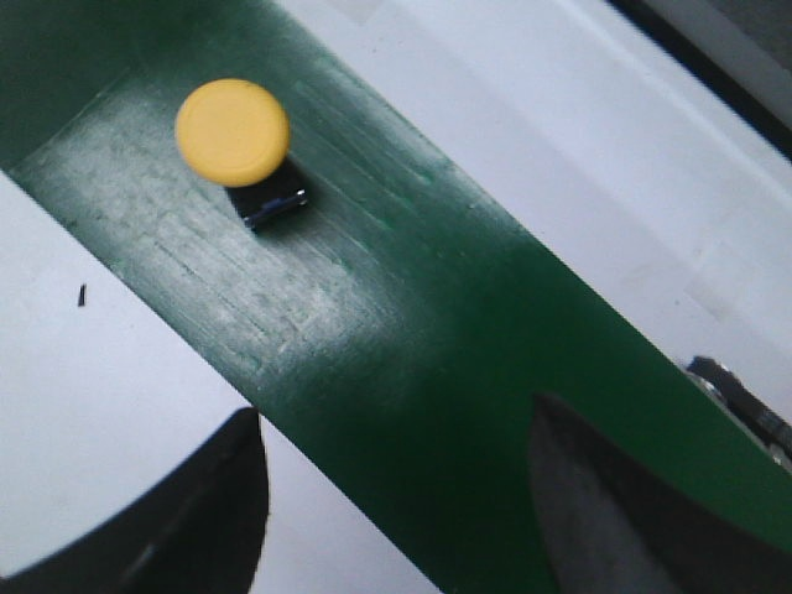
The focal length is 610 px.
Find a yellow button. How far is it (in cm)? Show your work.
Location: (232, 124)
Opposite edges: (176, 133), (288, 133)
Span in the image = 288 - 176 = 112 px
Real span ≈ 3.4 cm
Depth = focal length · real span / span in the image = 610 · 3.4 / 112 = 18.5 cm
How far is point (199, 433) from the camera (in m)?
0.334
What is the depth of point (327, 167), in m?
0.285
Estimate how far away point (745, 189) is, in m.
0.379
